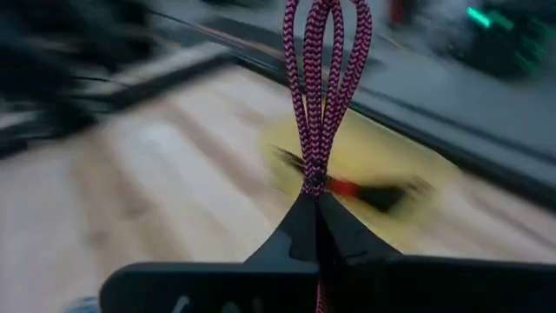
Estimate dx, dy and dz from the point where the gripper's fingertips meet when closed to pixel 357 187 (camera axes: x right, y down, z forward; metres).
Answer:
(0.084, 0.018, 0.250)

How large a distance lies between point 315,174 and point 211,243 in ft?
0.795

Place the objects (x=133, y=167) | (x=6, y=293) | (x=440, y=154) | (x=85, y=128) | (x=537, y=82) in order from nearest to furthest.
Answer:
(x=6, y=293) < (x=440, y=154) < (x=133, y=167) < (x=85, y=128) < (x=537, y=82)

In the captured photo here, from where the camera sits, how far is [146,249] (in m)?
0.315

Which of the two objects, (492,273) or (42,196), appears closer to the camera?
(492,273)

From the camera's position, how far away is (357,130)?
1.231ft

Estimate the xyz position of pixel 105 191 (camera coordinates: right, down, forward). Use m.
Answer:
(-0.246, 0.046, 0.392)

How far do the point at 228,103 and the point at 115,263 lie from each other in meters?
0.351

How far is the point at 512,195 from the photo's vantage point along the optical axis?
0.332 metres

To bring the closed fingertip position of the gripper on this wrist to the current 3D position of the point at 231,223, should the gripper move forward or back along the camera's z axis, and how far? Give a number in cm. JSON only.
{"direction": "forward", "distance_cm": 22.4}

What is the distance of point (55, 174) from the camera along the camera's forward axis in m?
0.430

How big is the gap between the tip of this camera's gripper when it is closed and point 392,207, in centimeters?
25.4

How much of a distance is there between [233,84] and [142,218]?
0.372m

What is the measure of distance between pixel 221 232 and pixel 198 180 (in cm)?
10.1

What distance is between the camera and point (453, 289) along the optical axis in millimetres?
35

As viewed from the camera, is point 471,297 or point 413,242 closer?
point 471,297

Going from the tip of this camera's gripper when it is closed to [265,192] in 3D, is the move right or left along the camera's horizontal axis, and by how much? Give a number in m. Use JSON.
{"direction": "left", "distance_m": 0.033}

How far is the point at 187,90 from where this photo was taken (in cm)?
62.2

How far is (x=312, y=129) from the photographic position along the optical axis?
0.107 meters

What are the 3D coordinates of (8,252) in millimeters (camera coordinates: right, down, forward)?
(-315, 108, 325)

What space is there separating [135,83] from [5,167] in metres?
0.281

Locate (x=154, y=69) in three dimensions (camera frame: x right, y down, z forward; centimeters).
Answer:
(-30.9, -21.4, 68.1)

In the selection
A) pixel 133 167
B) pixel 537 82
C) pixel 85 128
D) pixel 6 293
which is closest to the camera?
pixel 6 293

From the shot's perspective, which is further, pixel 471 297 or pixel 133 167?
pixel 133 167

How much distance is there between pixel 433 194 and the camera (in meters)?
0.342

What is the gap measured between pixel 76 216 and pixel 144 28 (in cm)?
25.0

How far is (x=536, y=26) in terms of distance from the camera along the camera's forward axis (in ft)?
5.894
